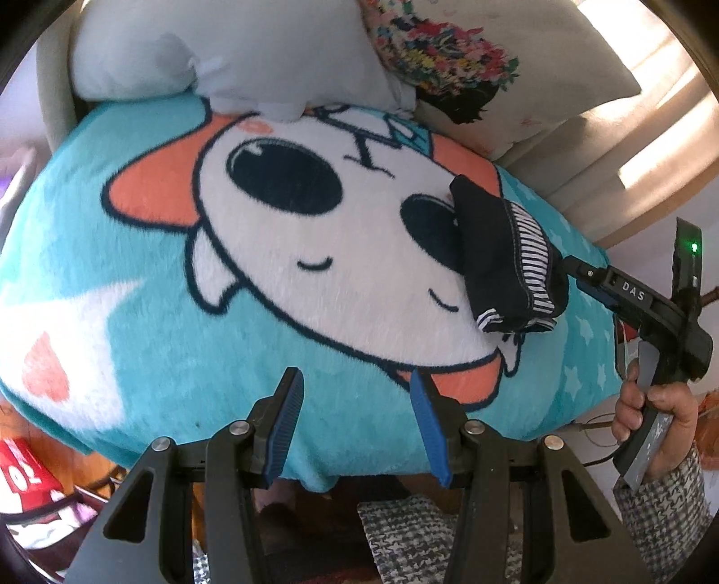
Question: distance from camera to the point at (358, 459)? Give it in mm.
Answer: ~164 millimetres

Question: dist the point at (303, 445) to the point at (142, 230)? Give it in mm.
Answer: ~182 millimetres

Question: closer to camera: the point at (495, 369) or the point at (234, 439)?
Answer: The point at (234, 439)

Question: Camera-to-point at (303, 445) range? Give it in mm.
Answer: ~151 millimetres

Question: The point at (465, 392) — depth? Give it in mm.
Answer: ~205 millimetres

Question: Say how far the point at (358, 459) is from the point at (495, 369). Give it in mm.
Answer: ~148 millimetres

